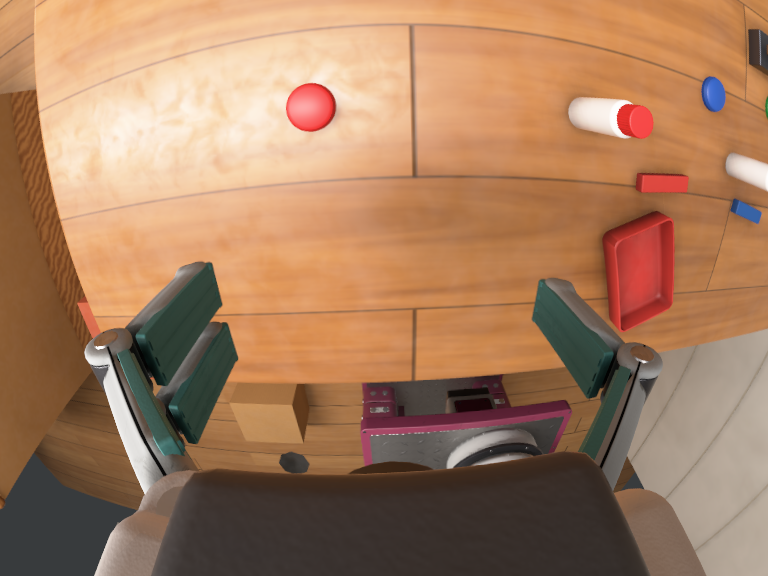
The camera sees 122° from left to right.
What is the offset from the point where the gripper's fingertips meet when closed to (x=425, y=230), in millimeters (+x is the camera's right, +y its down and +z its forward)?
(41, -62, 209)

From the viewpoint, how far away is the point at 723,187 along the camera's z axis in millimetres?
311

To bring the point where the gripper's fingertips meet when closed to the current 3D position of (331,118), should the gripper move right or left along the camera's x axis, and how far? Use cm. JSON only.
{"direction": "left", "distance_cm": 4.4}

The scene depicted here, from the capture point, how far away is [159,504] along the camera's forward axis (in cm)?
3.8

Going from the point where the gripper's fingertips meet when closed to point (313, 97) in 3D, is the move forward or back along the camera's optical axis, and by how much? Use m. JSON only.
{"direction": "forward", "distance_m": 0.138}

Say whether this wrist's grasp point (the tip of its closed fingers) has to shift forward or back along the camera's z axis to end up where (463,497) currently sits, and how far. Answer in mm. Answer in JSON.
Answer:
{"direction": "back", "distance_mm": 113}

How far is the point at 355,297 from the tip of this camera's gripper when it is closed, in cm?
24.4

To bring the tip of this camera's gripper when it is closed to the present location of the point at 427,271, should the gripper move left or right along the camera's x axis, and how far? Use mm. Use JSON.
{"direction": "right", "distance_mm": 45}

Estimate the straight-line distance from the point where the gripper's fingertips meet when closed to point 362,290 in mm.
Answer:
240

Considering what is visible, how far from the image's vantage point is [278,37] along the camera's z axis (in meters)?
0.251

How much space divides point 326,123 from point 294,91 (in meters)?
0.040

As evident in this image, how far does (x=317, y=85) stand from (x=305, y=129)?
4.0 cm

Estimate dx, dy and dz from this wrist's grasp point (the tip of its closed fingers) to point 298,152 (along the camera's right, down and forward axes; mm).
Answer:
(-75, -128, 170)

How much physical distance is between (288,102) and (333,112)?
0.040 metres

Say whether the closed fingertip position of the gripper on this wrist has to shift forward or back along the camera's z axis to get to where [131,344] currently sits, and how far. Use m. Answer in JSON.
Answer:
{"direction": "back", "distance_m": 0.054}

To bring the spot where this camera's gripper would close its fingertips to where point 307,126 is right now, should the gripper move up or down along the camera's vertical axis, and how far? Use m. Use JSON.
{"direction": "up", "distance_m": 0.145}

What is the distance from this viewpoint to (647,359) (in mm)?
80

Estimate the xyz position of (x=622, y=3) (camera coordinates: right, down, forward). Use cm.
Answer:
(23.7, -28.3, 22.3)

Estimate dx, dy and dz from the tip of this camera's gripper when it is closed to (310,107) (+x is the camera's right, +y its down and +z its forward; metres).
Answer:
(-0.061, -0.159, 0.142)

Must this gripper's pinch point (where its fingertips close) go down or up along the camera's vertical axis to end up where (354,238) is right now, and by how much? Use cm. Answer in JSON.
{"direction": "up", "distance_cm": 5.4}
